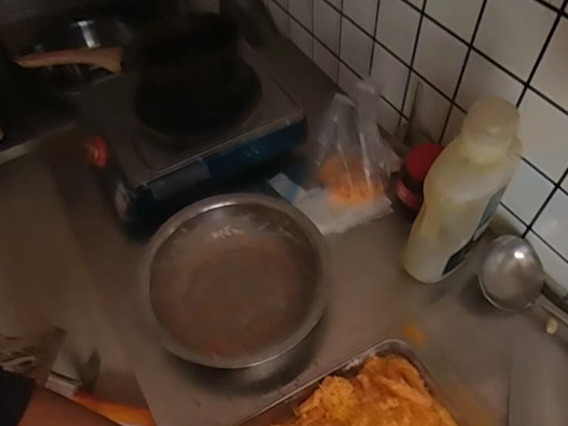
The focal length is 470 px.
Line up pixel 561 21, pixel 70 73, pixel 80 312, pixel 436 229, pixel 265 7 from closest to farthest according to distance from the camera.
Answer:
pixel 561 21
pixel 436 229
pixel 265 7
pixel 70 73
pixel 80 312

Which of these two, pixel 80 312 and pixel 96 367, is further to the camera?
pixel 80 312

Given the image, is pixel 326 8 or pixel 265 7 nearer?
pixel 326 8

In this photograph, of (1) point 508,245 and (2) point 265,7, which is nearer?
(1) point 508,245

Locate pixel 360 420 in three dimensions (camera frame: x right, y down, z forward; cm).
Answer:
(9.6, 26.3, 60.0)

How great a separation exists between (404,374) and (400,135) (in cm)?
42.6

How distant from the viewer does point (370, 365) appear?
0.662 meters

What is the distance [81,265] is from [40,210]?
26.1 centimetres

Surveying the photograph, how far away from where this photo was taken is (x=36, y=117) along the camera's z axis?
1604mm

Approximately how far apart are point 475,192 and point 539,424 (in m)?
0.326

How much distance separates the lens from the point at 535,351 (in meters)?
0.691

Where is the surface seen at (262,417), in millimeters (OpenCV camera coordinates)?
(-27, 263, 608)

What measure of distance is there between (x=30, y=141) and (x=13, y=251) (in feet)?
1.449

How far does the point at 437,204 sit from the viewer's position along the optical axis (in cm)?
58.6

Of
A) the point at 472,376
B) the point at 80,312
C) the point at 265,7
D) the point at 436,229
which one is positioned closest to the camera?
the point at 436,229

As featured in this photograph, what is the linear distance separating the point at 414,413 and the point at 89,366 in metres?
1.242

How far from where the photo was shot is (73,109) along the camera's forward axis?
159.4cm

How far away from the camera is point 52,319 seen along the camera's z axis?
1890 mm

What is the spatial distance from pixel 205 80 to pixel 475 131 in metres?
0.461

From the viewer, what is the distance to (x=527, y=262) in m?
0.724

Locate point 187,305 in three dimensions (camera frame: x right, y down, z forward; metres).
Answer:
(-0.143, 0.139, 0.707)

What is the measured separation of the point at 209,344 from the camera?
2.214ft

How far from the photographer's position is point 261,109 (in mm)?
853
